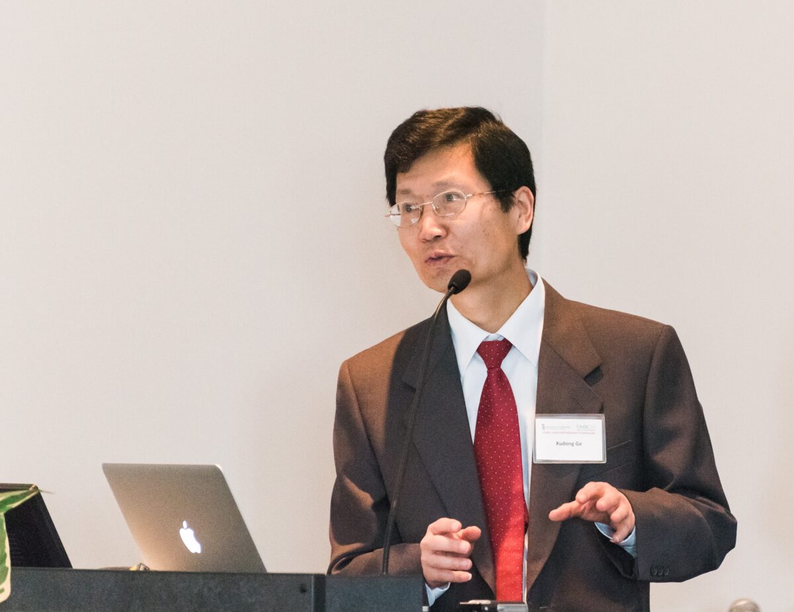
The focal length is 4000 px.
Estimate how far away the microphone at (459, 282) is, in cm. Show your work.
Edges: (467, 270), (450, 294)
Physical size parallel to the image plane ≈ 4.1 cm
Apparent size = √((467 - 450)² + (294 - 270)²) = 29 px
Depth = focal length × physical size / apparent size = 4000 × 4.1 / 29 = 565.5 cm
